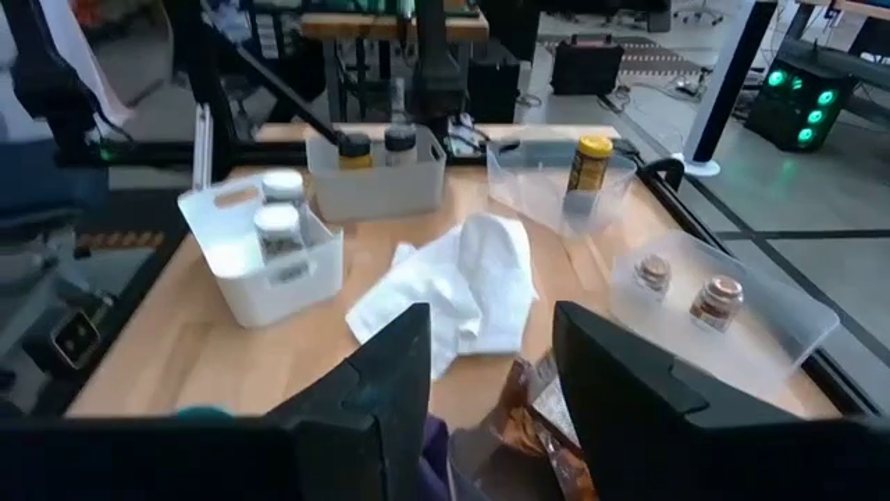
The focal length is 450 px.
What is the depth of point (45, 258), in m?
1.588
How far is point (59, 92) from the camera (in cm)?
69.2
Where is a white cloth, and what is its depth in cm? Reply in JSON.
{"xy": [465, 273], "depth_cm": 53.6}
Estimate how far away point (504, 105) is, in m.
2.957
